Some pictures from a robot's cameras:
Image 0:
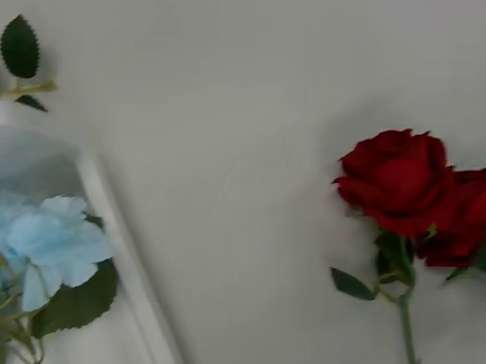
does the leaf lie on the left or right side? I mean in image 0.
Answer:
Left
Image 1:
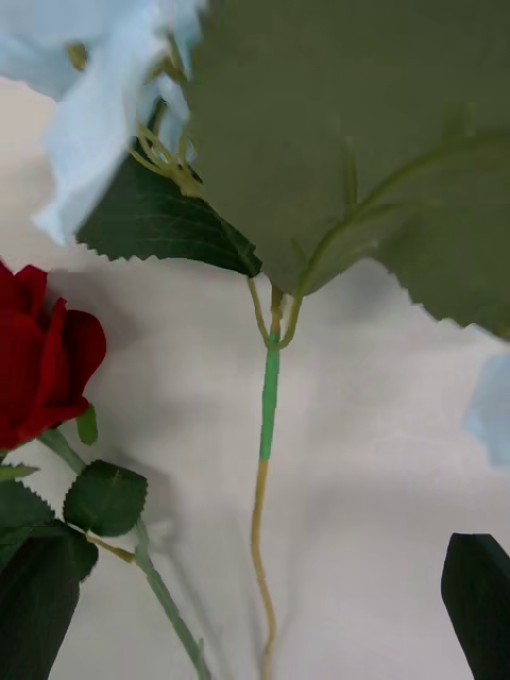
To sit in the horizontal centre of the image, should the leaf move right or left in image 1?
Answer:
Right
